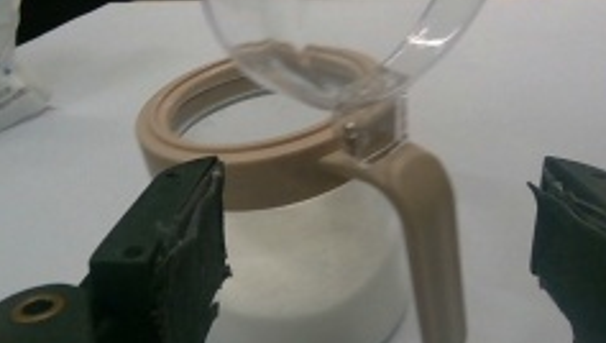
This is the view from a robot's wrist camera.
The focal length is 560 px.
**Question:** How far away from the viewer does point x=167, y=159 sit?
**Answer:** 15.6 cm

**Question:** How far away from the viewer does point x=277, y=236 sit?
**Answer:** 15.4 cm

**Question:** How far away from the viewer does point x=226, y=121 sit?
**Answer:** 19.9 cm

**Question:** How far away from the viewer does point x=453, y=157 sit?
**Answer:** 29.2 cm

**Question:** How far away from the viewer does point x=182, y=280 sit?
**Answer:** 7.7 cm

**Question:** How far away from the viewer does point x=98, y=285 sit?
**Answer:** 7.1 cm

